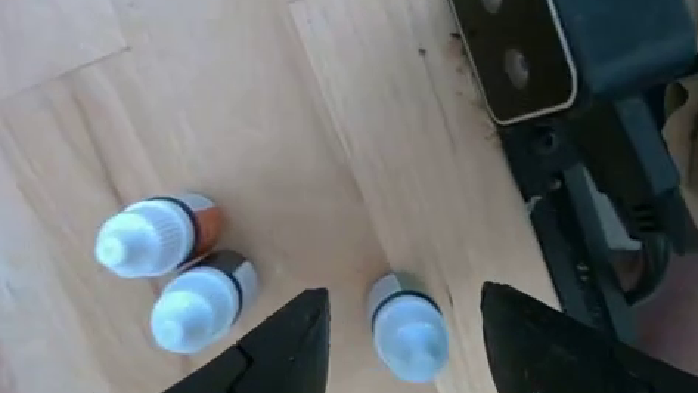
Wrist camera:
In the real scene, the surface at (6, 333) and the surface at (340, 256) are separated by 4.1 inches, point to point.
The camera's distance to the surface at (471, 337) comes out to 5.7 inches.
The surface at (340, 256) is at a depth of 5.6 inches.
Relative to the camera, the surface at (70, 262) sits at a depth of 5.6 inches.
